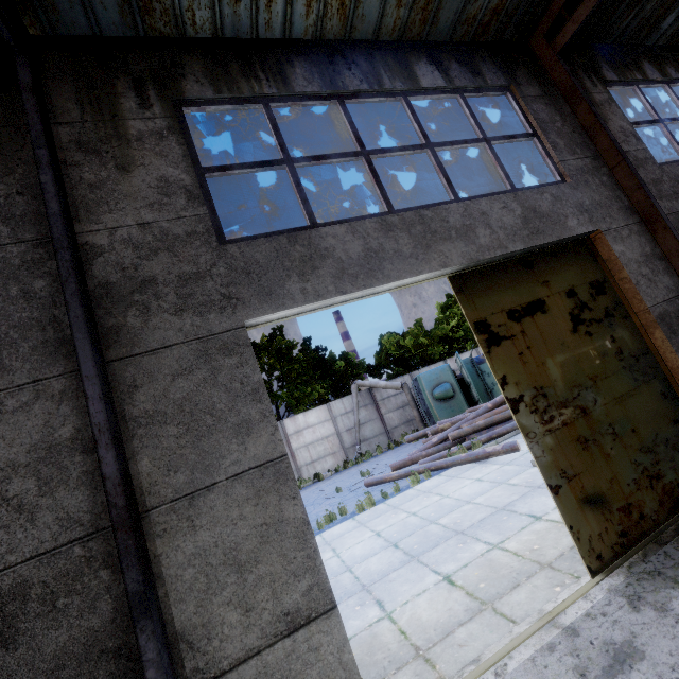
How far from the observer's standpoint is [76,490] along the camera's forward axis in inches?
107

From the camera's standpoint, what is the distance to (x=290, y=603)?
2.84 m

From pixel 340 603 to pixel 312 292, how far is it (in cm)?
512

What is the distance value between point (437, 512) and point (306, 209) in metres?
7.03

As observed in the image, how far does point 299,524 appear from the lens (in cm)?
304

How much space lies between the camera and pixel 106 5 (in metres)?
3.92

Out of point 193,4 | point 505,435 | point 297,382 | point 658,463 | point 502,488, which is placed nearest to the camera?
point 193,4

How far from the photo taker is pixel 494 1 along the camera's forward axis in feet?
18.2

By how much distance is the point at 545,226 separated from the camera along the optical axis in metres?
5.02

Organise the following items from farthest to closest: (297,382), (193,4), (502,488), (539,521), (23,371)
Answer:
(297,382) > (502,488) > (539,521) > (193,4) > (23,371)

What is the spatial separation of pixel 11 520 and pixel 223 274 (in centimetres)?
261

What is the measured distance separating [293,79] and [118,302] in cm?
385

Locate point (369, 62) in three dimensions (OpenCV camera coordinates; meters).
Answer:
(0.46, -4.24, 5.18)

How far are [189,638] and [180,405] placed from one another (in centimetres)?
179

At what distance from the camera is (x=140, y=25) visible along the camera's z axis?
418 centimetres

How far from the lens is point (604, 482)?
4.19m

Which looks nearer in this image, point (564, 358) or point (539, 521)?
point (564, 358)

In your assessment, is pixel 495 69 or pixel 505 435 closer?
pixel 495 69

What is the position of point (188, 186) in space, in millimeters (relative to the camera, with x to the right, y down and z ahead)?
(-1687, -1711, 3789)

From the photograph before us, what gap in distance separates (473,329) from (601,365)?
2.01m

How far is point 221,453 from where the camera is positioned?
10.0ft

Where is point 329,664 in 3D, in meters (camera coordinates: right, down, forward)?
(-0.08, 2.66, 2.78)
